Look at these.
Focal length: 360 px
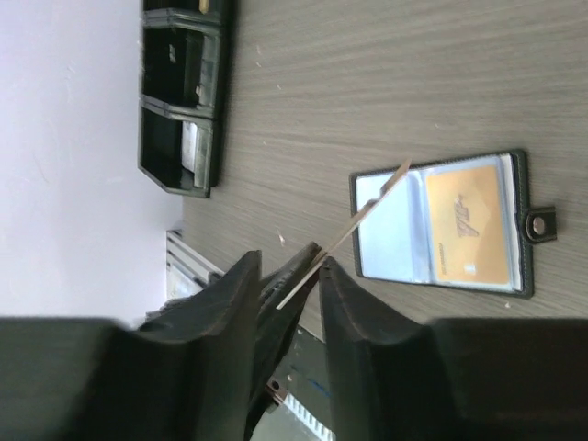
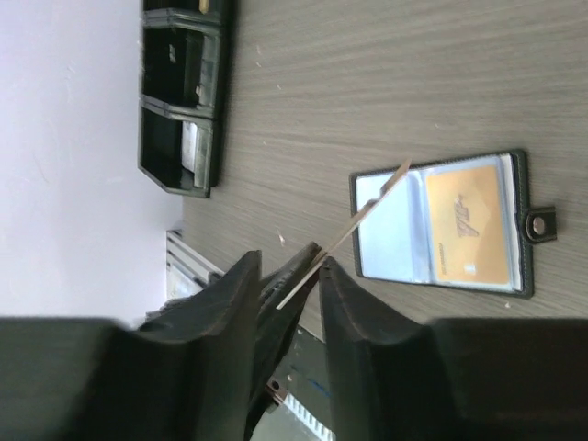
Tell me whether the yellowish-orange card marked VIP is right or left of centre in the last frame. right
